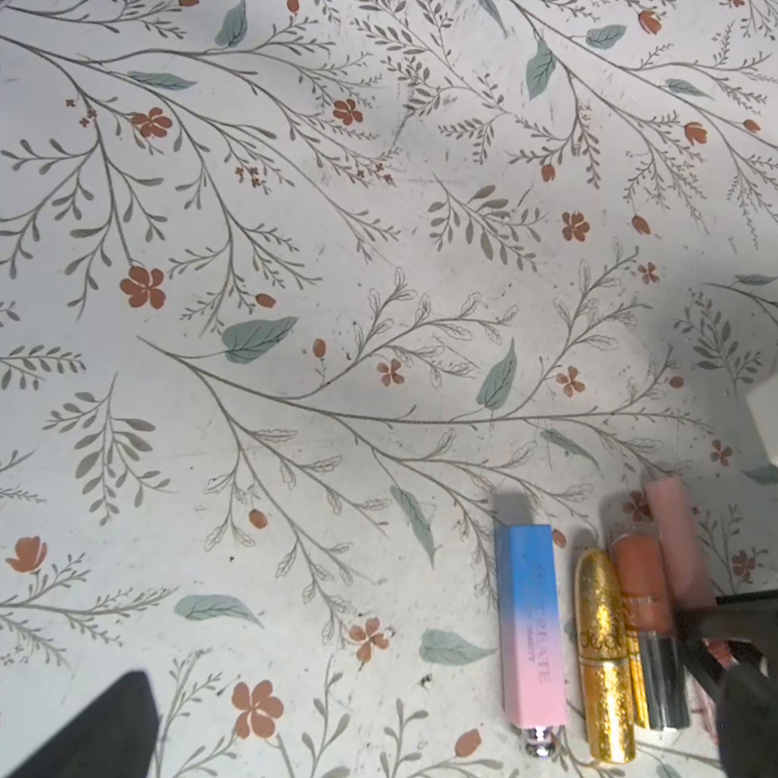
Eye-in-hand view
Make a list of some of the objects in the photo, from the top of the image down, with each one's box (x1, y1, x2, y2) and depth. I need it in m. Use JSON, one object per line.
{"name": "pink cosmetic tube", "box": [495, 525, 567, 759], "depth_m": 0.218}
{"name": "gold lipstick tube", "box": [575, 549, 635, 764], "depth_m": 0.224}

